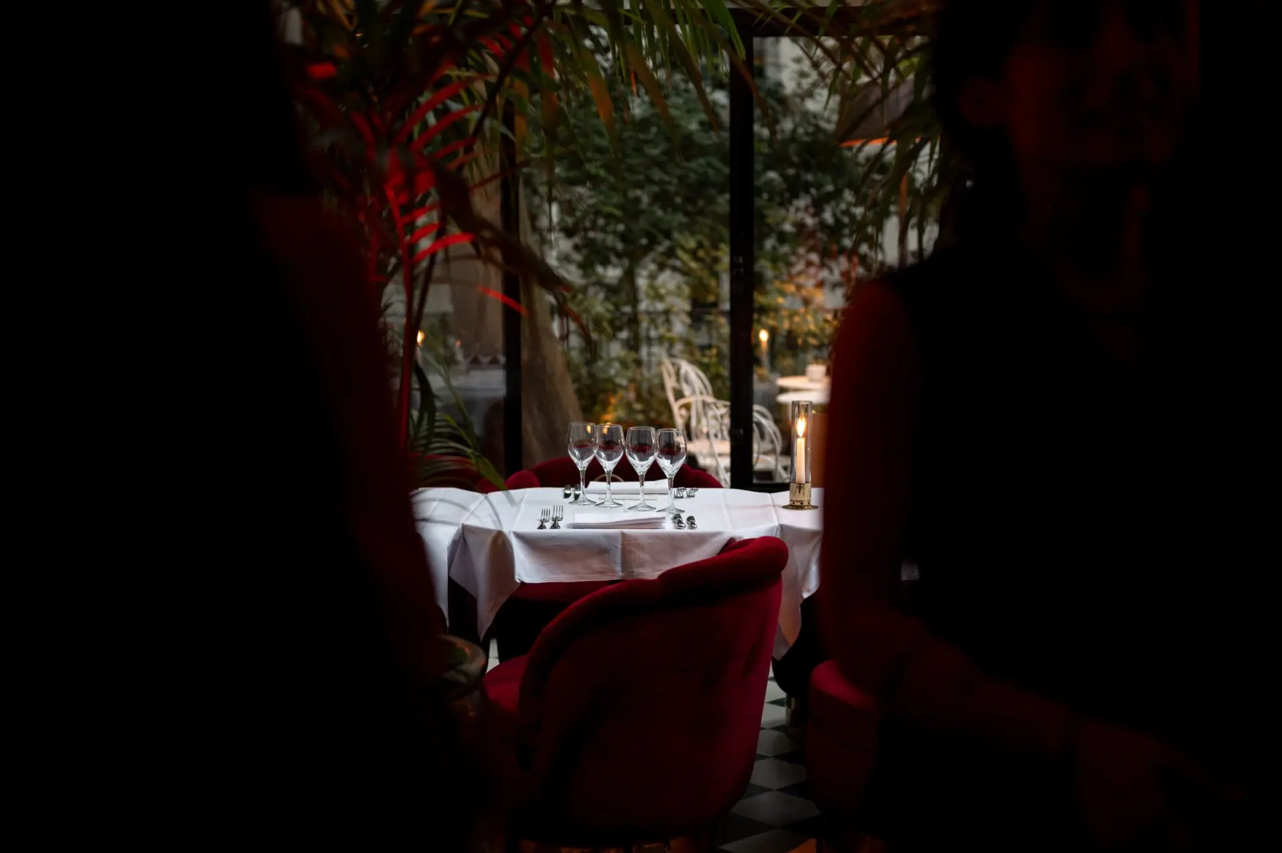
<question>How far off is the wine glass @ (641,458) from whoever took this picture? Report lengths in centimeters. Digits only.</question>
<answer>444.3</answer>
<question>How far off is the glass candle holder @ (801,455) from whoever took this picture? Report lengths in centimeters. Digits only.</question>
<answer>451.3</answer>
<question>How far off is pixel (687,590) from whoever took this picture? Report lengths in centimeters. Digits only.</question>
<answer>340.8</answer>
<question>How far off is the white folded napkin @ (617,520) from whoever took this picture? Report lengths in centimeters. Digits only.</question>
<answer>420.1</answer>
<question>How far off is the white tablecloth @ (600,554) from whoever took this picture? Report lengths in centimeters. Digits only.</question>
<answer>411.8</answer>
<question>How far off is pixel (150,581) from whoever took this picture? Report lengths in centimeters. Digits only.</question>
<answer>206.3</answer>
